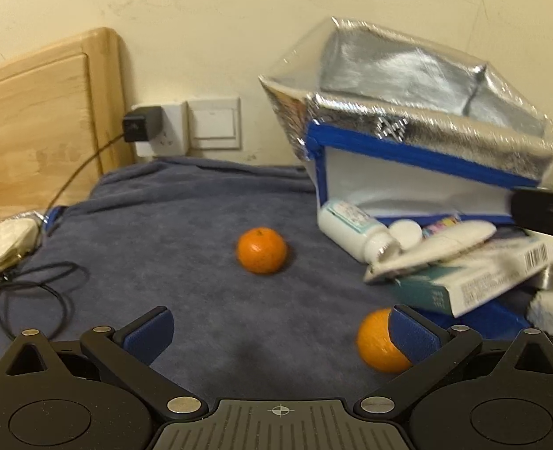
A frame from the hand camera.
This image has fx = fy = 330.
is the camera less than 300 millimeters away from the charger at x=142, y=125 no
How far away from the viewer does the medicine box at x=475, y=277 sit? 169 millimeters
camera to the surface at x=373, y=82 distance pls 433 millimeters
In terms of distance from the camera, does the dark blue towel at x=175, y=233 exceed the white tube at x=435, y=250? yes
